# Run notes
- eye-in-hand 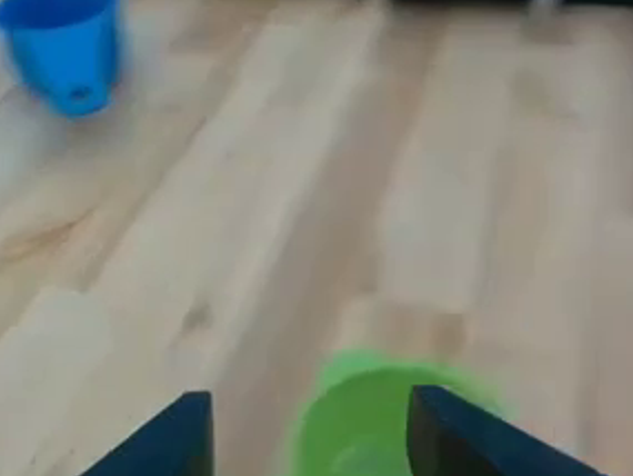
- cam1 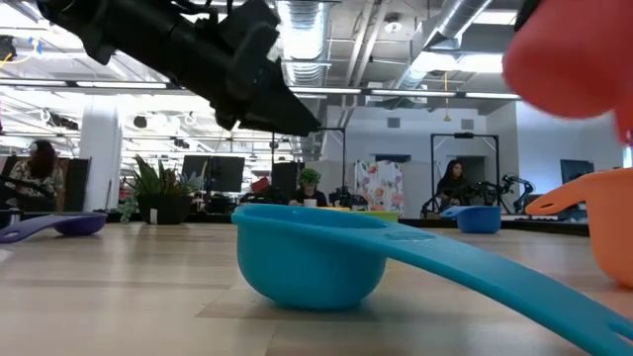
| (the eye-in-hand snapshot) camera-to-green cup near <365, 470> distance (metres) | 0.228 |
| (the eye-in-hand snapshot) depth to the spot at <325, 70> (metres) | 0.451 |
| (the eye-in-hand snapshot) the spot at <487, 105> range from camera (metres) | 0.414 |
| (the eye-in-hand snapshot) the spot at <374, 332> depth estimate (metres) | 0.286 |
